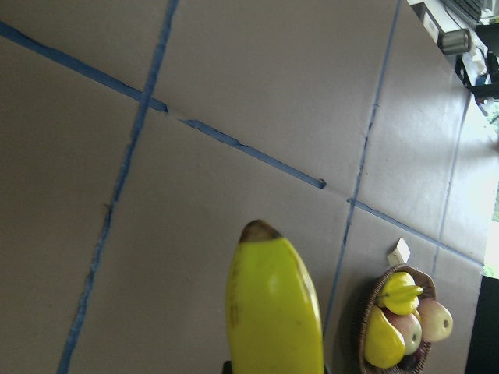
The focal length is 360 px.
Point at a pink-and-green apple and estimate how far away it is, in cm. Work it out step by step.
Location: (435, 317)
Edge pixels: (433, 299), (439, 340)
Size in pixels = √((439 − 433)² + (340 − 299)²) = 41 px
Real size ≈ 7.8 cm
Distance from the camera = focal length × real size / size in pixels = 360 × 7.8 / 41 = 68.5 cm
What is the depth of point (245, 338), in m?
0.133
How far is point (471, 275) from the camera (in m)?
1.075
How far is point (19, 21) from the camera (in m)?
0.279
